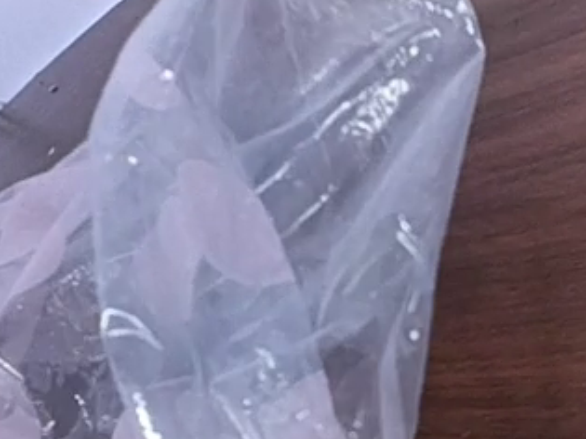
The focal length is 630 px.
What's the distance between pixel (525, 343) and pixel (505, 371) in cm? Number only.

0.9

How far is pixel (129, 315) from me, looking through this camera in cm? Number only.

13.4

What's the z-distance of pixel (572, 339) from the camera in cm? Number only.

14.7

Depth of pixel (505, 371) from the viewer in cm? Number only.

15.6

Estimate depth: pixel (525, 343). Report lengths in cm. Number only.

15.6

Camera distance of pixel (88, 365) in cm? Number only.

14.1

